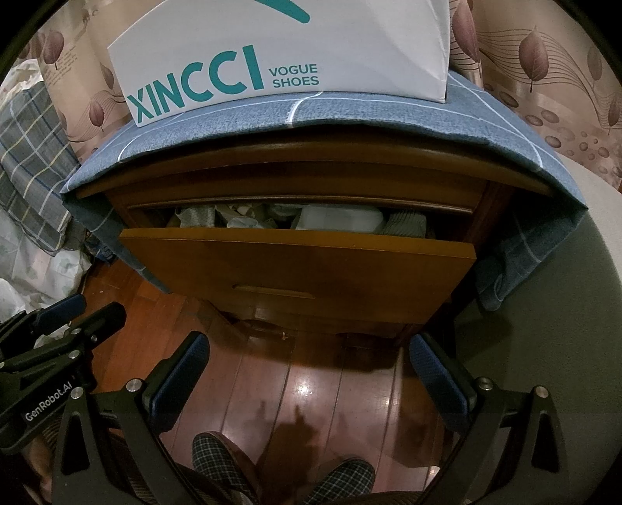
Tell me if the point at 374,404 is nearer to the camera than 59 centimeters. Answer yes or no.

Yes.

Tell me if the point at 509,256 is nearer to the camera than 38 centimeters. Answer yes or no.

Yes.

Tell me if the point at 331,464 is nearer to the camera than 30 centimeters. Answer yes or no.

No.

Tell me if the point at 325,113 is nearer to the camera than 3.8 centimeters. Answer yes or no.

No.

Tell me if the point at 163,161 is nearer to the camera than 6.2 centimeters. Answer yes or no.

No.

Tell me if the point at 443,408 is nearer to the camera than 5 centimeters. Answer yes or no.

No.

